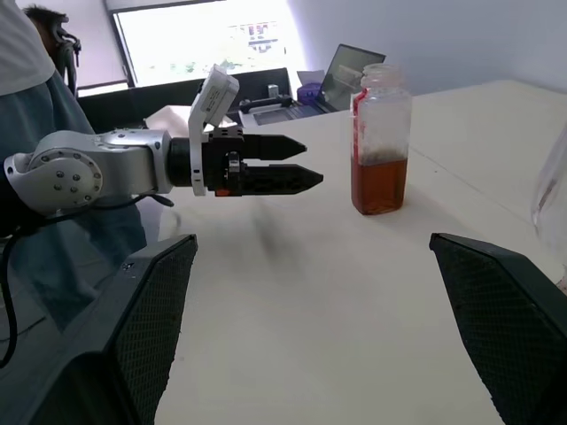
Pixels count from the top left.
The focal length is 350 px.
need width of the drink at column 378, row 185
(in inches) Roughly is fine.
~2 inches

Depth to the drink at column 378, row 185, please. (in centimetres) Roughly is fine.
~37 centimetres

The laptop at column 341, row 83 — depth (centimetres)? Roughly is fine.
~101 centimetres

